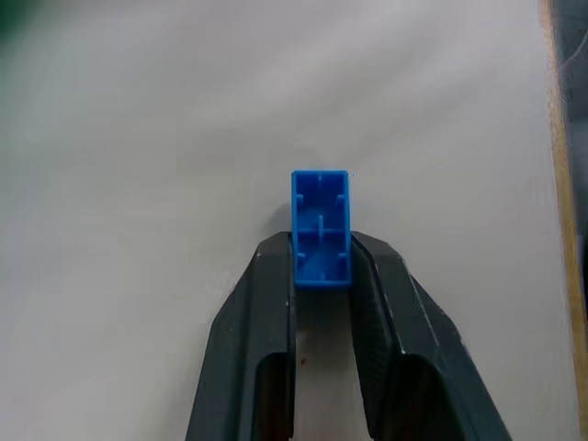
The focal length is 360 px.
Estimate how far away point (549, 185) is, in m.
0.12
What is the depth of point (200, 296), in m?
0.10
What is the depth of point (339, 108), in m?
0.12
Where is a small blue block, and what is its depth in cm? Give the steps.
Position in the image: (322, 229)
Edges: (292, 229), (349, 228)
Span in pixels = √((349 − 292)² + (229 − 228)²) = 57 px
True span ≈ 1.5 cm
Depth = focal length × true span / span in pixels = 360 × 1.5 / 57 = 9.5 cm
